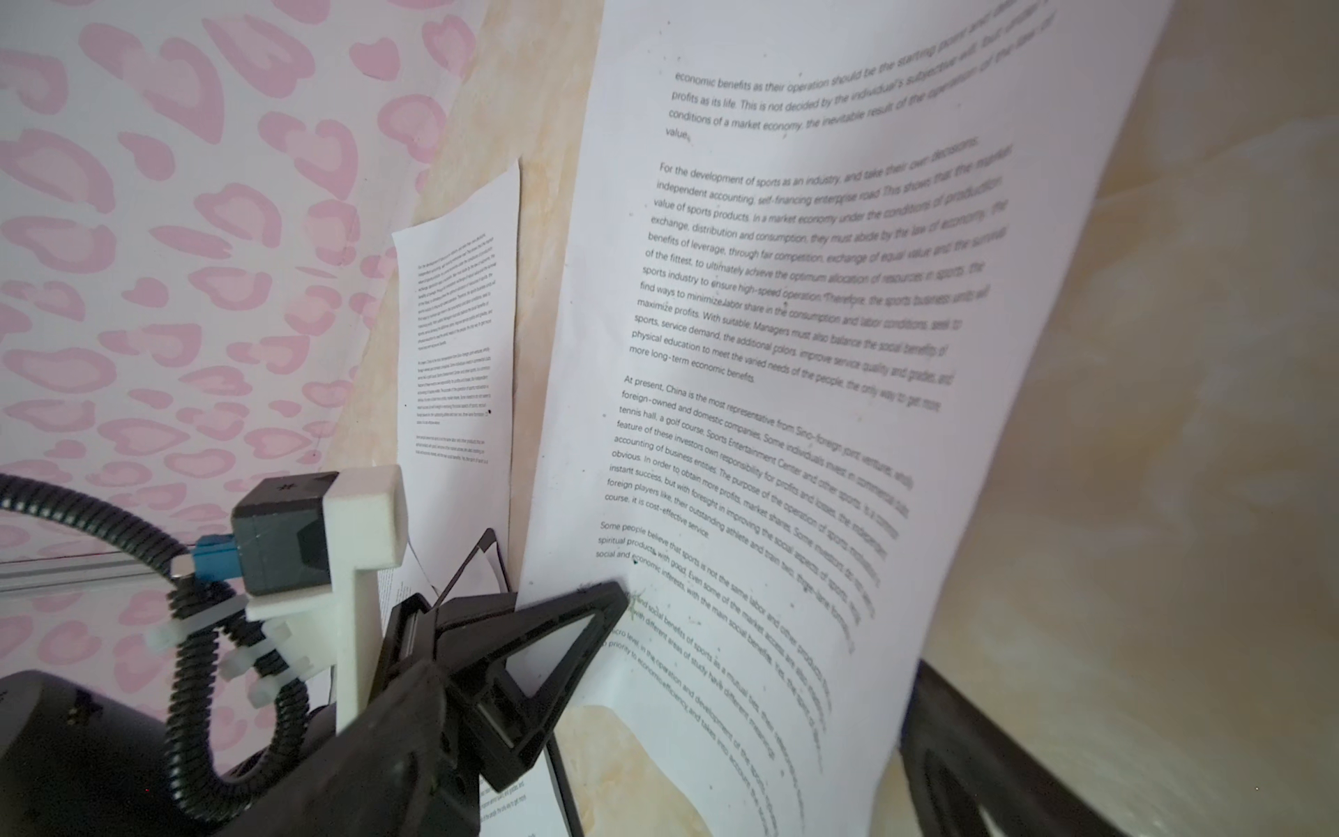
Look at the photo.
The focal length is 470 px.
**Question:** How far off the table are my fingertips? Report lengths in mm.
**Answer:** 86 mm.

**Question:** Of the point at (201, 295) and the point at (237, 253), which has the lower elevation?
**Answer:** The point at (237, 253).

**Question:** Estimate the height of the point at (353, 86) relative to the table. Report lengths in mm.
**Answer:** 63 mm.

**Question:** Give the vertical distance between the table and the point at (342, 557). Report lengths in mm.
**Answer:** 114 mm.

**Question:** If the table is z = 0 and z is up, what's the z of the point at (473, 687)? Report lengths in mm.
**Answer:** 71 mm.

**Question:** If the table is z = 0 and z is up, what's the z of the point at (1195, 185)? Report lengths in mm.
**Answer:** 0 mm.

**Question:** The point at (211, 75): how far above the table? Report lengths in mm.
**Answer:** 148 mm.

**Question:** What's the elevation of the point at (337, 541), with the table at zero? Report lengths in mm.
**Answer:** 116 mm.

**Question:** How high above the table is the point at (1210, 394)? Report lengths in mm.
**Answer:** 0 mm.

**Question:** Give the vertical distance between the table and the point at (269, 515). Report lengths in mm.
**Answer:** 133 mm.

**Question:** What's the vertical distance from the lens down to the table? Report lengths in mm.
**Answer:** 156 mm.

